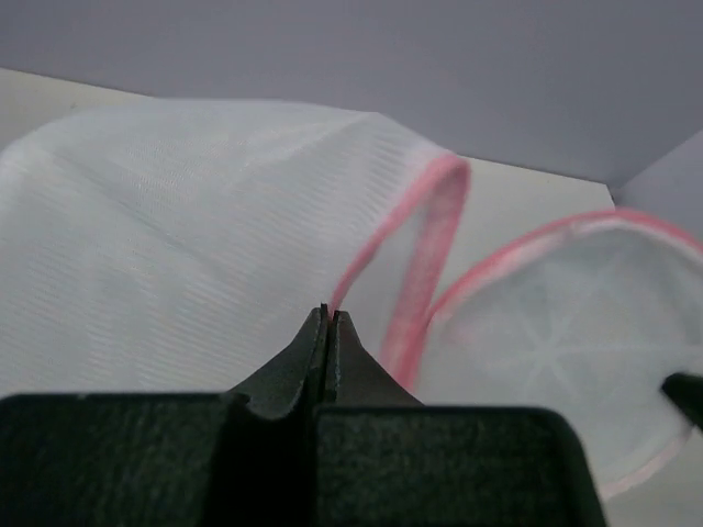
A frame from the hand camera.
> Pick the farther one: the surface at 640,40 or the surface at 693,393.
surface at 640,40
> Pick the farther one: the surface at 523,109 or the surface at 366,47.
surface at 523,109
> Give me the depth of the surface at 86,55. Give it in cm. Digits only.
56.4
> What depth would a depth sensor at the camera report for the surface at 388,47, in cm? Digits only.
58.7
> How far is it from the surface at 366,47 over to the surface at 640,40, in cm? Digits only.
39.1
